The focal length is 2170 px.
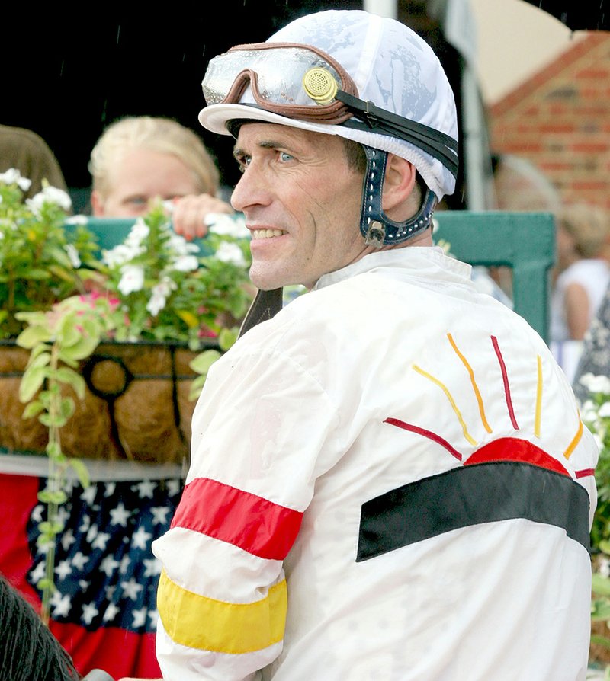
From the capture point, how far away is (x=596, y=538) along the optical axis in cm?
544

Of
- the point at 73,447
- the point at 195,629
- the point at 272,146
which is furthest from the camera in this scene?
the point at 73,447

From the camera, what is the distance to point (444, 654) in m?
2.87

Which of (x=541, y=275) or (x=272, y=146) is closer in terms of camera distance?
(x=272, y=146)

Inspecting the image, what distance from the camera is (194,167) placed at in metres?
7.29

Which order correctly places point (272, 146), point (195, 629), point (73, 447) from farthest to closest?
point (73, 447) → point (272, 146) → point (195, 629)

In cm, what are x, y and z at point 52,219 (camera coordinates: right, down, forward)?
(-67, -32, 579)

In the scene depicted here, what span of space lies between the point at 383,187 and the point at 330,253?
0.45 feet

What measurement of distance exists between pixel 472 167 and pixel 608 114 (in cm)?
614

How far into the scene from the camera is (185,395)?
526 centimetres

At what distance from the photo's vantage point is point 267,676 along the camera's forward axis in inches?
121

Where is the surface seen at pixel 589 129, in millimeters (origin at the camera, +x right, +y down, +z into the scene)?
(2307, -1713, 17594)

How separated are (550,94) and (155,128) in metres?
10.9

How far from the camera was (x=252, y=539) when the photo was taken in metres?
2.86

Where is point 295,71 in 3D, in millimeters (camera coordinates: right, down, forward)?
(-15, -413, 3326)

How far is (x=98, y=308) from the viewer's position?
544 centimetres

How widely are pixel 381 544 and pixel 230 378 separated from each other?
35cm

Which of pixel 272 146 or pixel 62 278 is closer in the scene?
pixel 272 146

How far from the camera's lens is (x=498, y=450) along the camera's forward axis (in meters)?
3.10

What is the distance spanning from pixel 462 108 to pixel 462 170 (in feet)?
1.13

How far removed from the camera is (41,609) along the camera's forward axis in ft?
17.9

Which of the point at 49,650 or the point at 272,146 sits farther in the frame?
the point at 272,146

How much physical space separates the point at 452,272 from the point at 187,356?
6.13 feet
